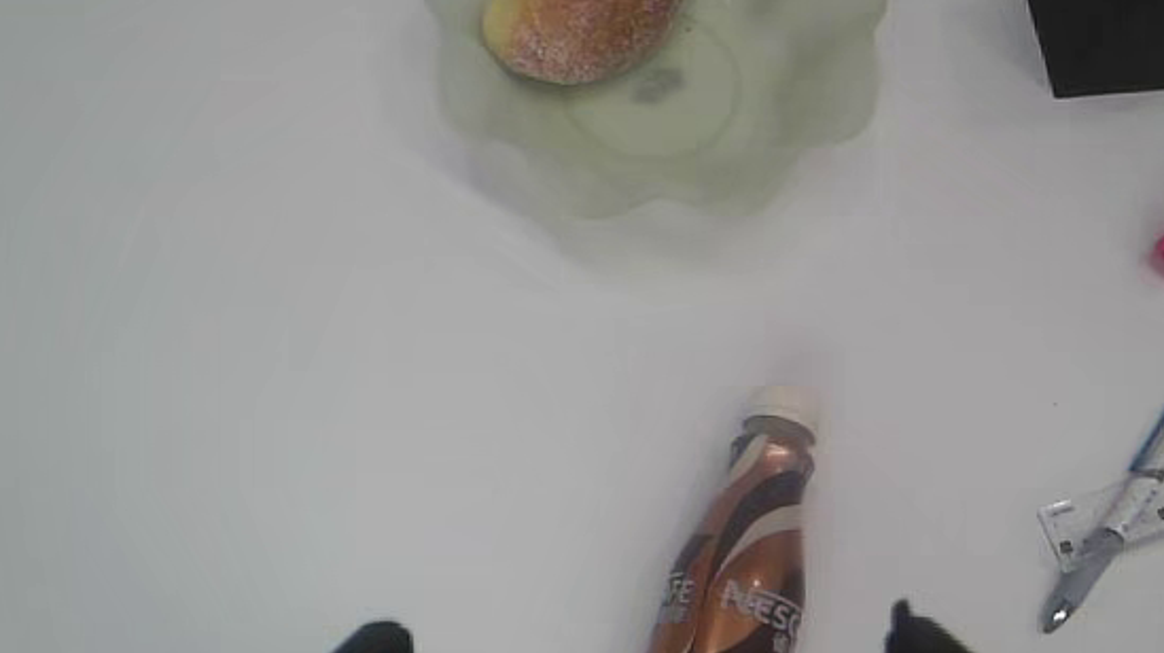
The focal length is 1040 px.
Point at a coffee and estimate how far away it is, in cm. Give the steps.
Position in the image: (728, 634)
Endpoints: (674, 565), (803, 597)
Apparent size = √((803 − 674)² + (597 − 565)²) = 133 px
Actual size ≈ 5.4 cm
Distance from the camera = focal length × actual size / apparent size = 1040 × 5.4 / 133 = 42.2 cm
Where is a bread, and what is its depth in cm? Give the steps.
Position in the image: (579, 5)
Endpoints: (482, 16), (677, 16)
Apparent size = 677 − 482 = 195 px
Actual size ≈ 9.5 cm
Distance from the camera = focal length × actual size / apparent size = 1040 × 9.5 / 195 = 50.7 cm
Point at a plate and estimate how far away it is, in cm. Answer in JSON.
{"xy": [798, 115], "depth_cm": 51.3}
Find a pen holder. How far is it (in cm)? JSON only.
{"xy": [1150, 20], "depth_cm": 50.1}
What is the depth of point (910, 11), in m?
0.563
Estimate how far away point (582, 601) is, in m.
0.458
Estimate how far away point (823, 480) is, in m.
0.480
